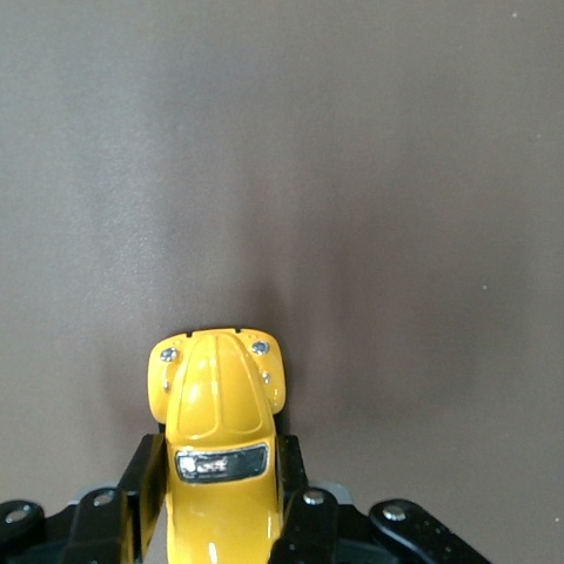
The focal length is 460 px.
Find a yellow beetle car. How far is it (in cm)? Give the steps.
Position in the image: (216, 381)
Endpoints: (167, 446), (275, 446)
Apparent span = 275 - 167 = 108 px
Real span: about 3.4 cm
Depth = focal length * real span / apparent span = 460 * 3.4 / 108 = 14.5 cm
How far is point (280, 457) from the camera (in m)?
0.142
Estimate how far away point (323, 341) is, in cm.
16.8
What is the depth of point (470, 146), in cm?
15.9
